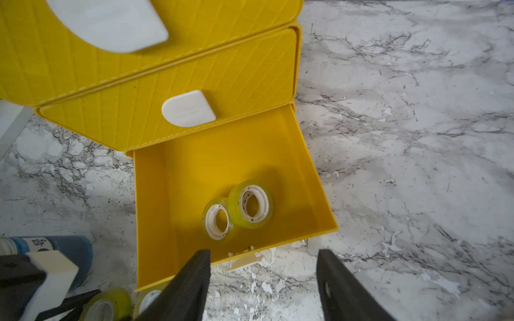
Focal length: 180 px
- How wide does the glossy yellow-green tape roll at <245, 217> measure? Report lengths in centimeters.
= 4.7
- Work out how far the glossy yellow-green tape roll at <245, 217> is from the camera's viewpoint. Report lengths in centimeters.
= 18.1
